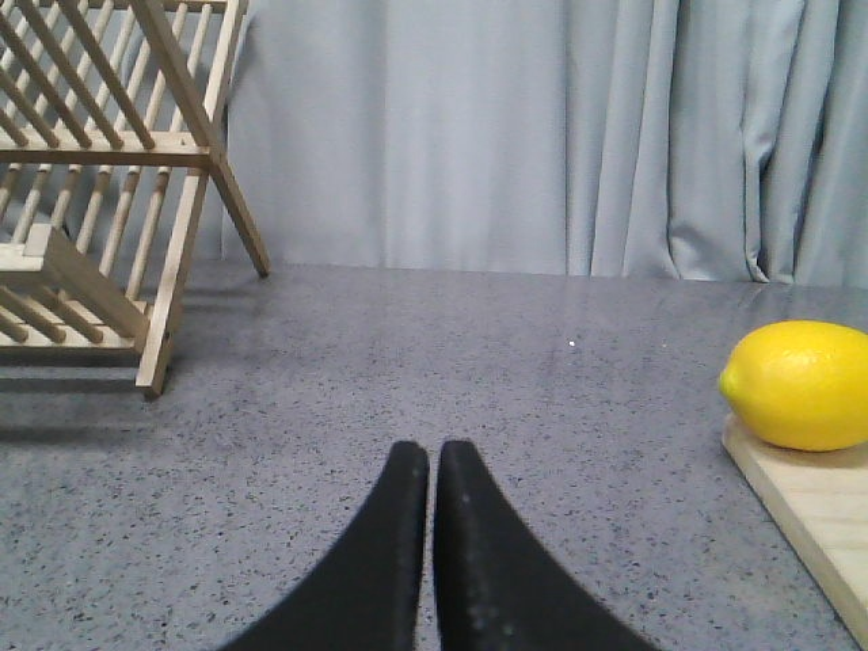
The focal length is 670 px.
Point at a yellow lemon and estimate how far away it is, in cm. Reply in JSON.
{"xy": [794, 379], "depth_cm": 30.7}
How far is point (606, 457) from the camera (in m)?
0.360
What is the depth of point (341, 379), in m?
0.446
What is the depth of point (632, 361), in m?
0.487
